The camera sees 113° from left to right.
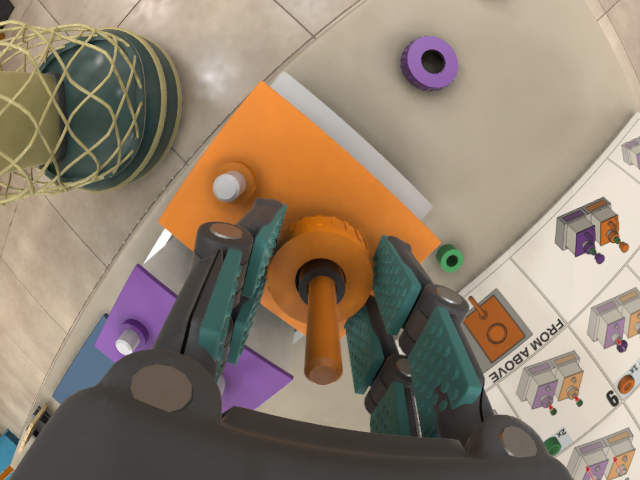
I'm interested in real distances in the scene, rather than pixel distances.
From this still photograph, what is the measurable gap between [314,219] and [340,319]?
0.142ft

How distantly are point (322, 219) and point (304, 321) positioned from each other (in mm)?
44

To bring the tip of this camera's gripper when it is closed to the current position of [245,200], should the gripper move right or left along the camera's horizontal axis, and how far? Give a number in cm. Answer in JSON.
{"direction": "left", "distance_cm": 3.3}

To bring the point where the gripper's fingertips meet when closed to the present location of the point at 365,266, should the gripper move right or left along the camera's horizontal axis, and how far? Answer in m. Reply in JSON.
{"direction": "right", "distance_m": 0.019}

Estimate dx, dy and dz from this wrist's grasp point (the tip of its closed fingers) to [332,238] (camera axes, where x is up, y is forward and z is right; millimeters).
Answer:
(20, -6, 6)

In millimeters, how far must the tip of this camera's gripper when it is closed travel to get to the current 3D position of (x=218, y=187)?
59

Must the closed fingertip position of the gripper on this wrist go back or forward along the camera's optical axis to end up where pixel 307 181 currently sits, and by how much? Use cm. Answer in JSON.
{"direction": "forward", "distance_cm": 2.1}

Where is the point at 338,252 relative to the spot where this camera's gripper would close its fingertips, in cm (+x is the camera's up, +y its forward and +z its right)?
(1.5, -0.4, 0.8)

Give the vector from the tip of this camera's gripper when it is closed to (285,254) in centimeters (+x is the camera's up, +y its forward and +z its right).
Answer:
(1.4, -0.4, -1.2)

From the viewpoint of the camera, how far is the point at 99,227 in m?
1.110

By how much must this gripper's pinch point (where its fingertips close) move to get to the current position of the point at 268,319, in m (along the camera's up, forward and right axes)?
(-0.038, 0.101, -0.036)

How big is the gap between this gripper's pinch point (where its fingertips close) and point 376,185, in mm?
57

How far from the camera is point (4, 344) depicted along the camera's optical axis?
4.546ft

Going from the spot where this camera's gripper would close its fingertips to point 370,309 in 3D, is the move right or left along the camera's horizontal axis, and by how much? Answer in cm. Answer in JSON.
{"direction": "right", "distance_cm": 2.2}

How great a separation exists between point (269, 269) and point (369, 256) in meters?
0.040

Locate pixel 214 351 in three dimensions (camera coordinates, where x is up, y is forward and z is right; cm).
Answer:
(-1.9, 5.1, -1.8)

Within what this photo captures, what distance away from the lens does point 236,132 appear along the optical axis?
0.462 ft

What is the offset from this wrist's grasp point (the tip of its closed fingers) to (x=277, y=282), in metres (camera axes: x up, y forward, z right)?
(0.003, 0.000, -0.016)

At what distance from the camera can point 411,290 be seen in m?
0.096

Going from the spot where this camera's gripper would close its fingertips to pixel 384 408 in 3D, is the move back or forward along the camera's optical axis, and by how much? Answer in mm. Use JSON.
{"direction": "back", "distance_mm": 35}
